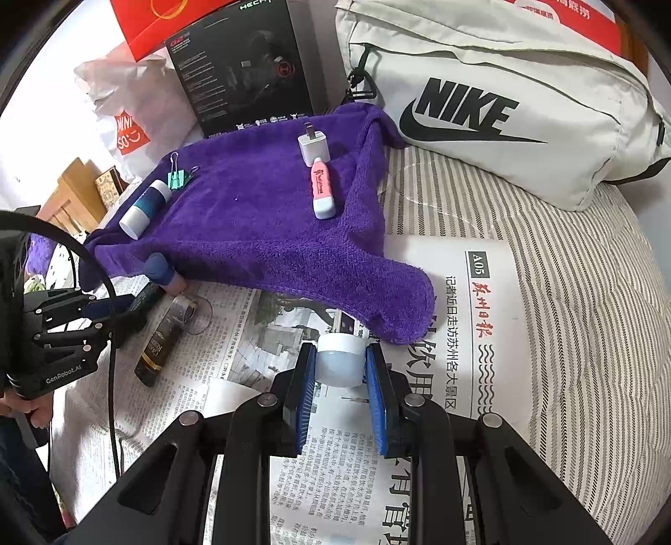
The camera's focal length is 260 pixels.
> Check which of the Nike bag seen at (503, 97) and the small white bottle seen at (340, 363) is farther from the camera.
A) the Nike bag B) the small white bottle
A
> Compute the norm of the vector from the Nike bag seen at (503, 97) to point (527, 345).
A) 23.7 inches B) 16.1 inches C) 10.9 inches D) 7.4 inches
D
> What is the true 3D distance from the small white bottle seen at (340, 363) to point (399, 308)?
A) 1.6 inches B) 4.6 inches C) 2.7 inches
A
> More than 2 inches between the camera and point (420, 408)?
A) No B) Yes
B
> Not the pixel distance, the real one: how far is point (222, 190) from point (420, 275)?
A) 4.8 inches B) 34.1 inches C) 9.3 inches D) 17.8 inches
C
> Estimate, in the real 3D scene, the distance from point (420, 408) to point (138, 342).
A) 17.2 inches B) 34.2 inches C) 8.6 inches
C
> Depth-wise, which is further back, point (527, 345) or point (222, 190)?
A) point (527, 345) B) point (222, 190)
B
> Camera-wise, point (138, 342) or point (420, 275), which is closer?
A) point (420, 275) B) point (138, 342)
A
